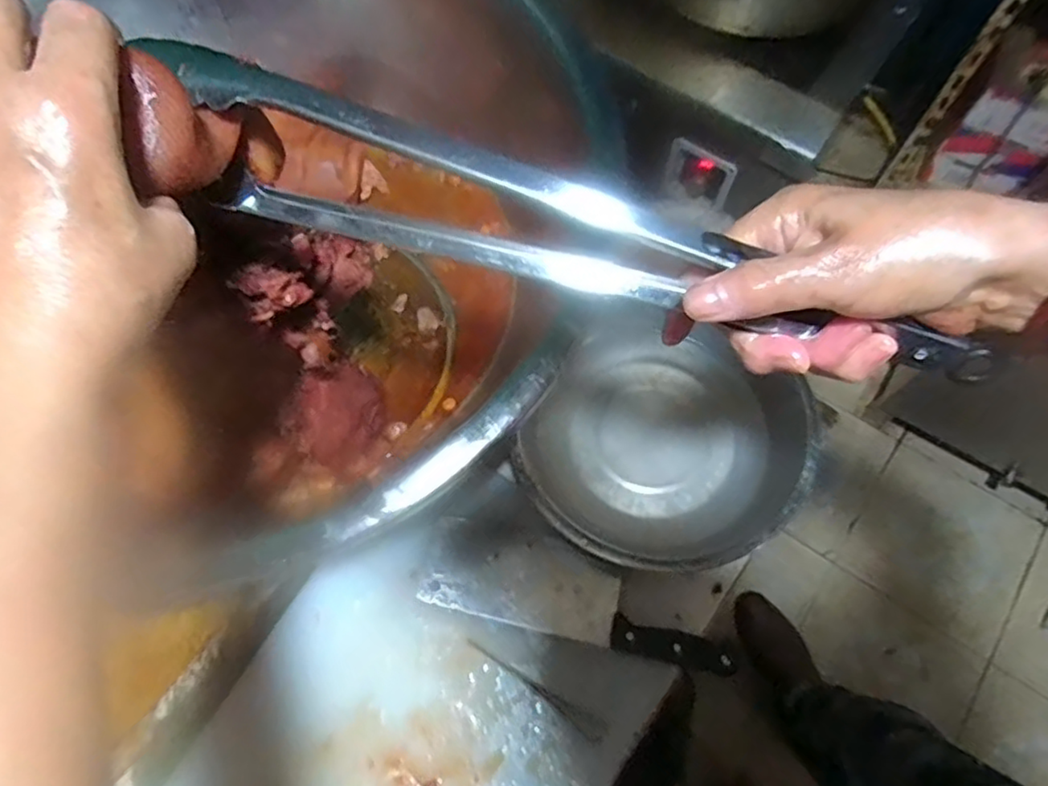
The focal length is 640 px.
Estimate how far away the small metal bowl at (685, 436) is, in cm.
62.8
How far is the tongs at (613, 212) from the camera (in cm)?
29.0
